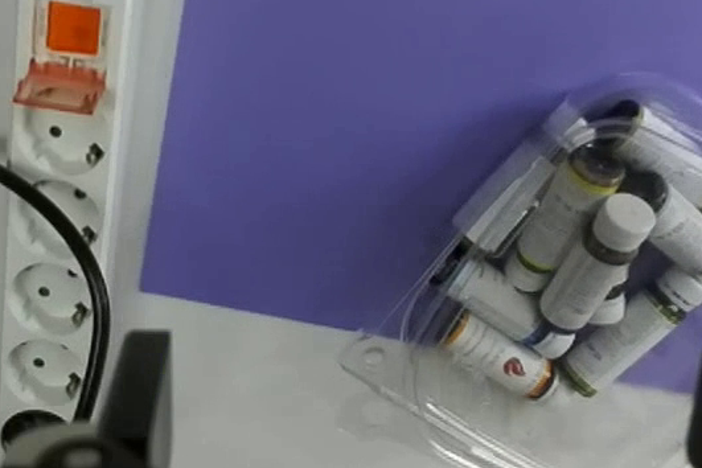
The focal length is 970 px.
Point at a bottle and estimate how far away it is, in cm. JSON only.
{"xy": [616, 345], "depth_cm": 47.5}
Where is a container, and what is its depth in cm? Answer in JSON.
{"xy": [582, 451], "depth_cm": 51.0}
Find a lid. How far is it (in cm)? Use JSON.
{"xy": [623, 222], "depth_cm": 40.2}
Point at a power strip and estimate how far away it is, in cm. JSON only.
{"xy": [76, 11], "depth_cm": 39.8}
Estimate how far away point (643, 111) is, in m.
0.427
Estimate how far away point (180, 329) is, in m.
0.509
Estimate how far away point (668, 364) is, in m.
0.488
